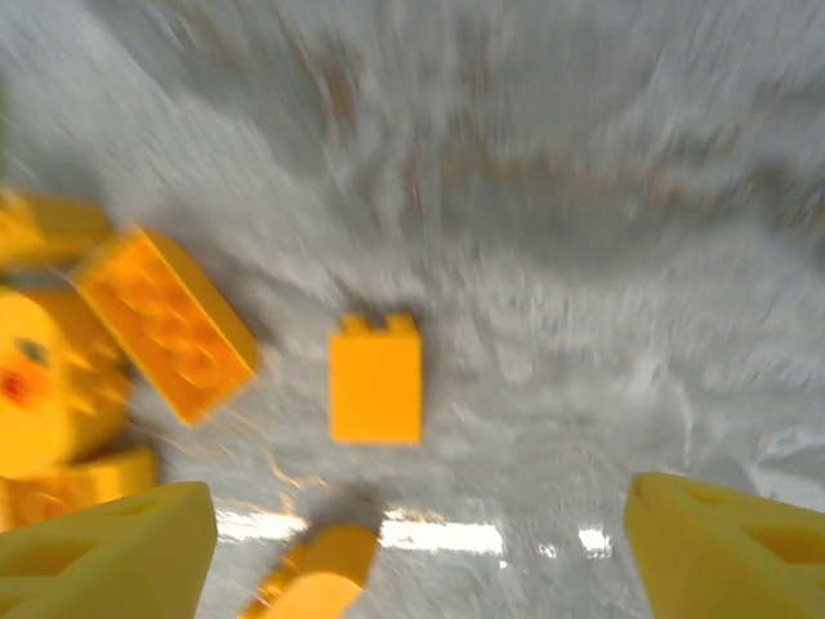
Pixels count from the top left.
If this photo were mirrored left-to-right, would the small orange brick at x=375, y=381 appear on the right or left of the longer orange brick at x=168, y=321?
left
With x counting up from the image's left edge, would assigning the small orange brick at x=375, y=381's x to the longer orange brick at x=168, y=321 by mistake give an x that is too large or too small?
too large
